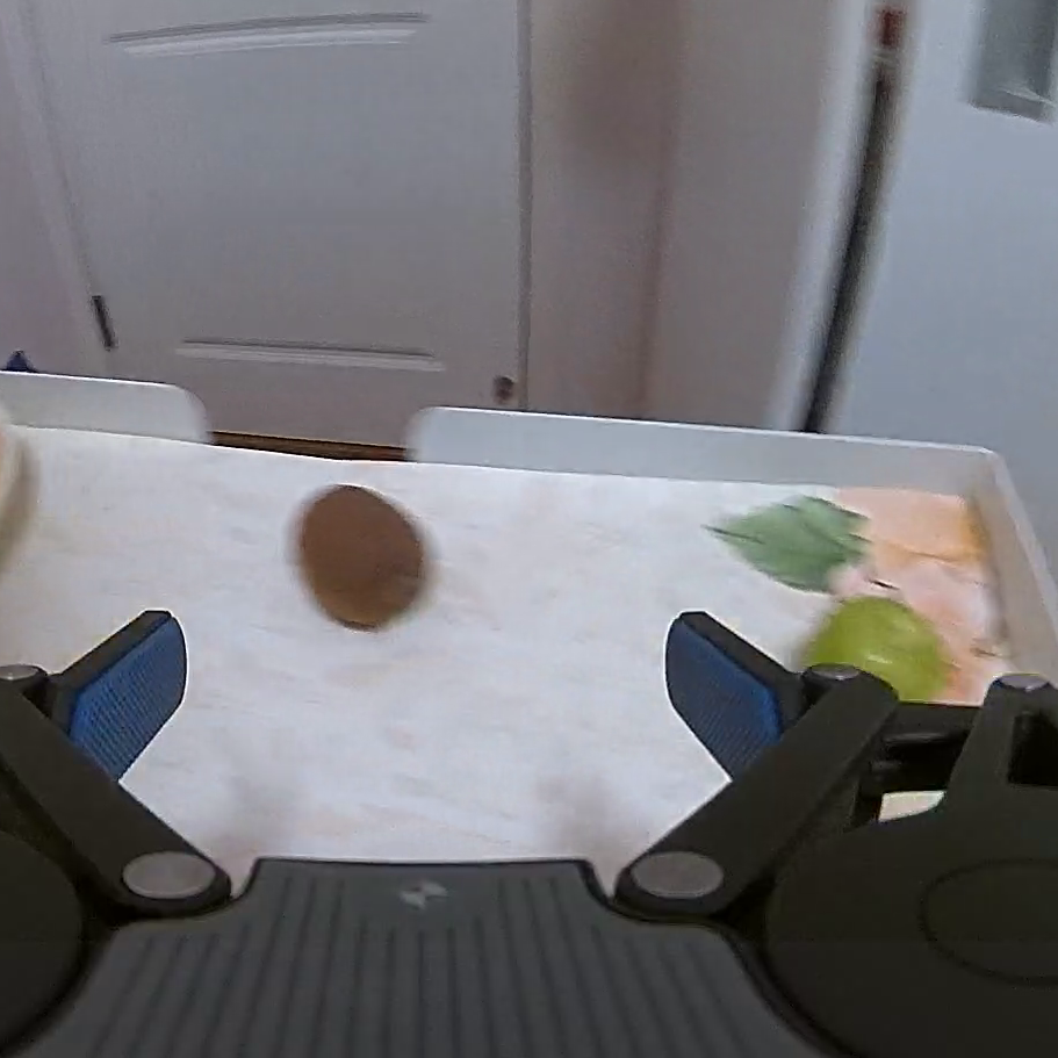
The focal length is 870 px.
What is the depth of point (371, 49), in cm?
111.9
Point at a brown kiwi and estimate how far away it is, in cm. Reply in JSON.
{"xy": [359, 546], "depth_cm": 32.7}
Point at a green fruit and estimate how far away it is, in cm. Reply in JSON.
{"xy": [875, 635], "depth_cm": 25.7}
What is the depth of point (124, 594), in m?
0.351
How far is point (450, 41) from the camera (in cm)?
109.0
